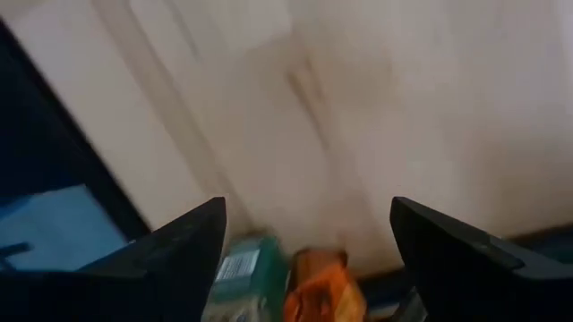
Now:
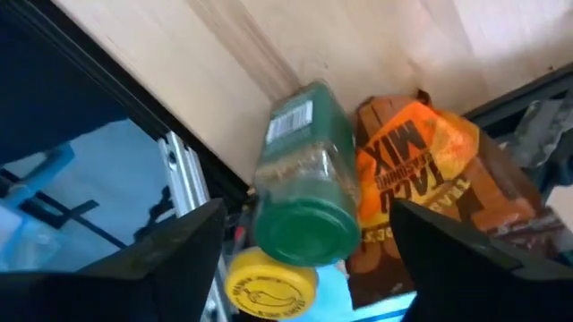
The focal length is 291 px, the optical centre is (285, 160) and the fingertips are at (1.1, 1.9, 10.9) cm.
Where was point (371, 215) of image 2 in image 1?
out of view
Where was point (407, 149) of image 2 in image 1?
[321, 305]
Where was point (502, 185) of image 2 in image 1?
out of view
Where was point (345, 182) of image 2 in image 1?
out of view
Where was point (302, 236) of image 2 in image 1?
out of view
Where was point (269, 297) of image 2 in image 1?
out of view
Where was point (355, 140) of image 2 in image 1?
[288, 284]
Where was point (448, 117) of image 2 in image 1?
[352, 287]
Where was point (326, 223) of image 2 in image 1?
out of view
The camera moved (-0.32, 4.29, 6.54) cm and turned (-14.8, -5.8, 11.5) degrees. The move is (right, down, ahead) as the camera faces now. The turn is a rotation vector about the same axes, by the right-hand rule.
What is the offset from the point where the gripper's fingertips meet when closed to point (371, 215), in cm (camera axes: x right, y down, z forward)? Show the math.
In image 1: out of view, so can't triangulate
Depth by eye ≈ 14.6 cm
Right of the camera = (x - centre x) * depth / focal length = (371 - 285) * 14.6 / 291 = 4.3 cm
Down from the camera = (y - centre y) * depth / focal length = (215 - 160) * 14.6 / 291 = 2.8 cm
Offset = (right, down, depth) - fingertips = (4.3, 2.8, 14.6) - (1.1, 1.9, 10.9) = (3.2, 0.9, 3.7) cm
Between the fingers? no
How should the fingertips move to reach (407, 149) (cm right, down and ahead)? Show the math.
In image 1: (321, 305)
Lens distortion: small
With the camera's turn undone = (321, 305) rotated by (14.8, 5.8, -11.5) degrees = (366, 211)
Parallax in y = 211 - 149 = 62 px
Pixels from centre = 211 - 160 = 51 px
Depth = (focal length * move down - pixels from centre * move ahead) / parallax = (291 * 4.29 - 51 * 6.54) / 62 = (1248.39 - 333.54) / 62 = 914.85 / 62 = 14.8 cm
Right of the camera = (x - centre x) * depth / focal length = (407 - 285) * 14.8 / 291 = 6.2 cm
Down from the camera = (y - centre y) * depth / focal length = (149 - 160) * 14.8 / 291 = -0.6 cm
Offset = (right, down, depth) - fingertips = (6.2, -0.6, 14.8) - (1.1, 1.9, 10.9) = (5.1, -2.5, 3.9) cm
Between the fingers? no
